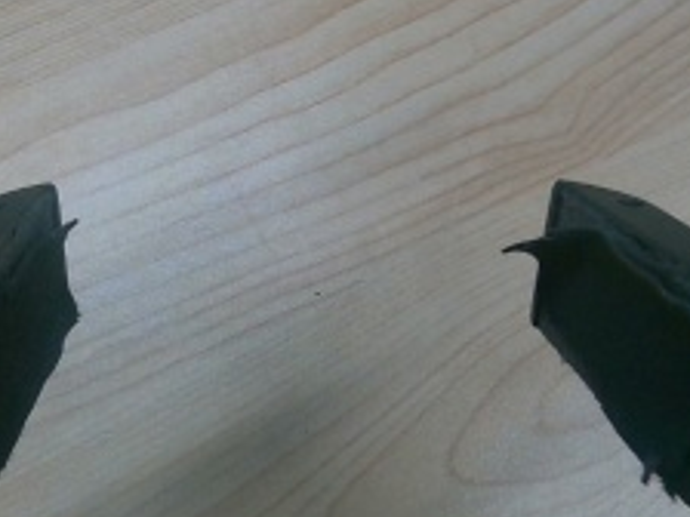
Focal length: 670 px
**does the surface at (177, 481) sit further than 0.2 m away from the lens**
no

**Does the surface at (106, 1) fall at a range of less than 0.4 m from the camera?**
yes

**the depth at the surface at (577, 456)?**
about 0.146 m

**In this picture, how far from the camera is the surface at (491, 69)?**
about 0.178 m

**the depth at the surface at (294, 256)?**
about 0.155 m

